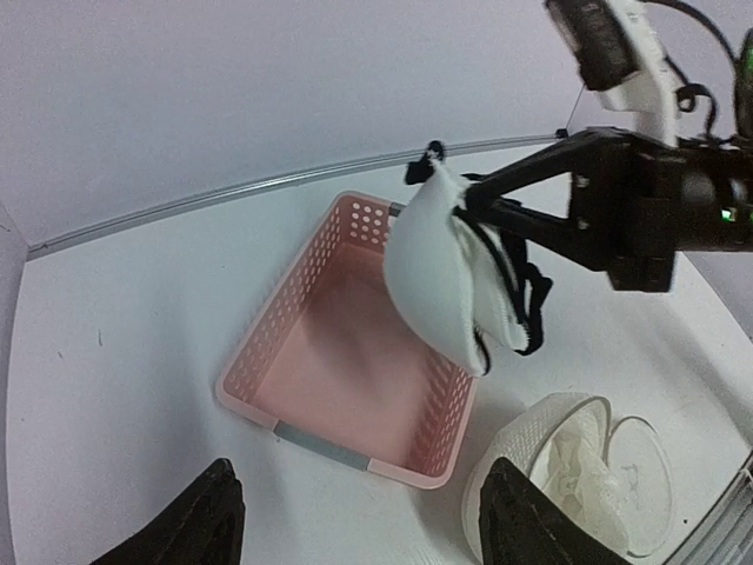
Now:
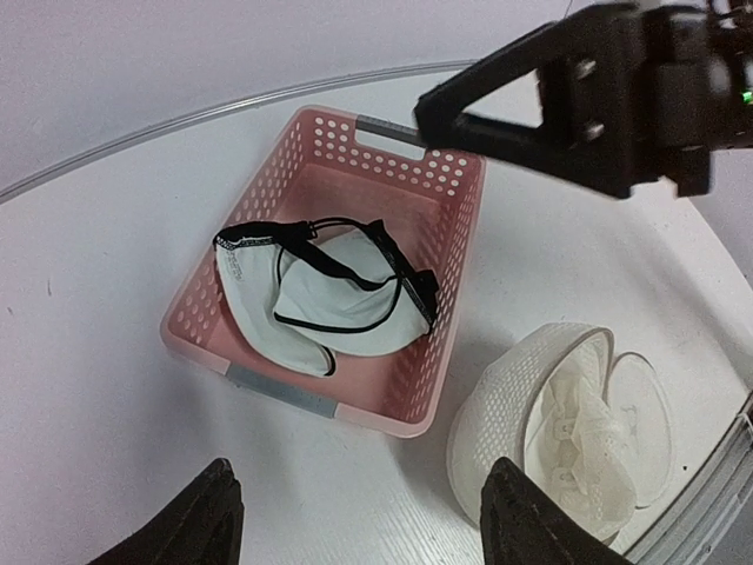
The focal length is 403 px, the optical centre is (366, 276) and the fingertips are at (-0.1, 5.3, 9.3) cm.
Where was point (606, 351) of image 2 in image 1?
[604, 416]
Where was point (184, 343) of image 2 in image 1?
[235, 400]
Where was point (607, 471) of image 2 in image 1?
[605, 521]
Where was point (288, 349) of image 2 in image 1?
[326, 410]
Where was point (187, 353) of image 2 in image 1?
[237, 410]
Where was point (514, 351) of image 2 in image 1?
[523, 416]
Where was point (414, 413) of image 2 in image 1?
[434, 469]
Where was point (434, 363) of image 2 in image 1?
[453, 426]
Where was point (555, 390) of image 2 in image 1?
[561, 450]
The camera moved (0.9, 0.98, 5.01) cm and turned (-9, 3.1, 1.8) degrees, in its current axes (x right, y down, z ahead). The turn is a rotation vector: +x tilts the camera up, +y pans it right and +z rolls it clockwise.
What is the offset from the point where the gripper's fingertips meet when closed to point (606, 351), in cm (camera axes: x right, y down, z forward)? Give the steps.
In image 1: (604, 416)
Lens distortion: too large to triangulate
Estimated depth: about 26.0 cm
Right of the camera: about 17.9 cm
Down from the camera: about 5.6 cm
From the fingertips = (right, down, depth) - fingertips = (17.9, 5.6, 26.0) - (-0.1, 5.3, 9.3) = (18.0, 0.3, 16.7) cm
Between the fingers? no
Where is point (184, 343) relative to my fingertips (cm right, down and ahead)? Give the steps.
In image 1: (235, 400)
Lens distortion: too large to triangulate
Estimated depth: about 26.6 cm
Right of the camera: about -13.1 cm
Down from the camera: about 4.8 cm
From the fingertips = (right, down, depth) - fingertips = (-13.1, 4.8, 26.6) - (-0.1, 5.3, 9.3) = (-13.0, -0.5, 17.3) cm
Between the fingers? no
